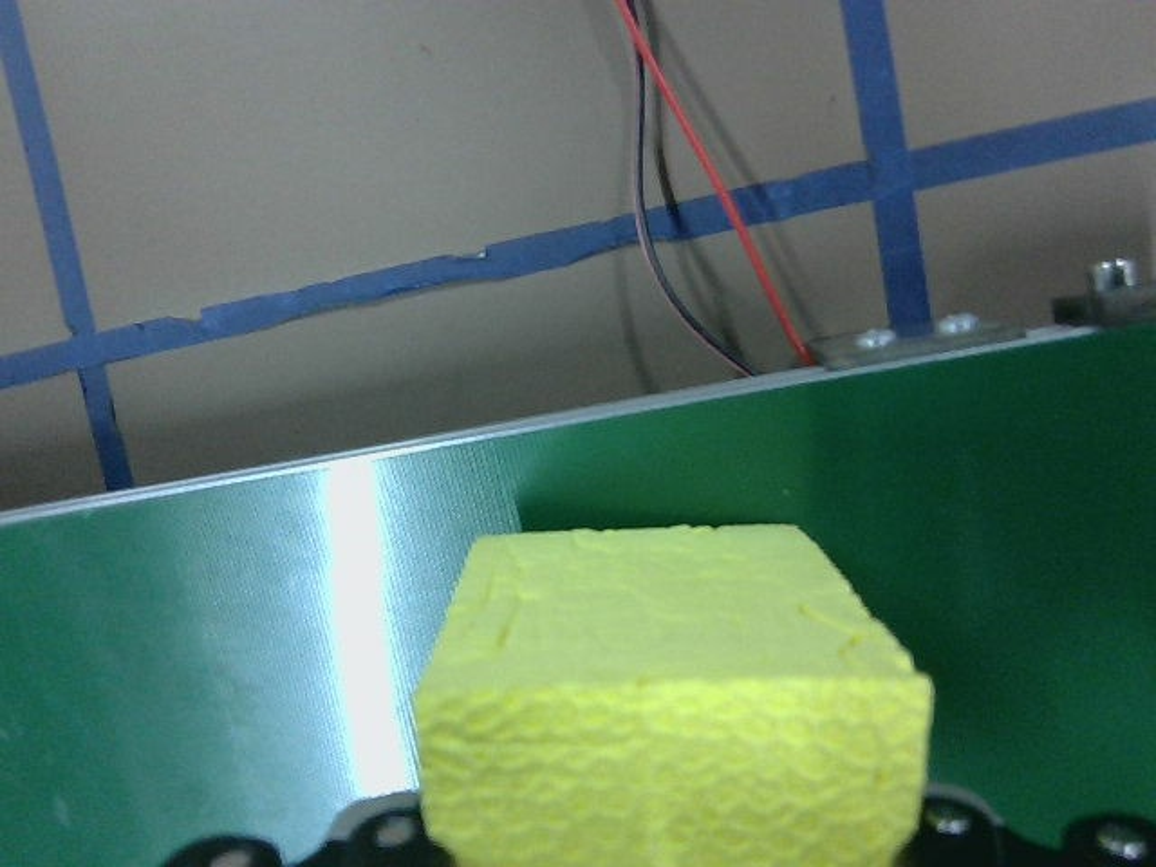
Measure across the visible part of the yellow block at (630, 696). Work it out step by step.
Actual span ≈ 6.5 cm
Edges: (416, 696), (931, 696)
Span in pixels = 931 - 416 = 515 px
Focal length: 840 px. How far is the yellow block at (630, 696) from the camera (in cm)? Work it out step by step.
Depth = focal length × actual span / span in pixels = 840 × 6.5 / 515 = 10.6 cm
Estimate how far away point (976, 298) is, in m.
0.209
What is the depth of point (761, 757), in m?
0.106
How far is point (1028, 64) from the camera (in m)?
0.199
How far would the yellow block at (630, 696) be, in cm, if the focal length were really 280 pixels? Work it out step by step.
Depth = focal length × actual span / span in pixels = 280 × 6.5 / 515 = 3.5 cm
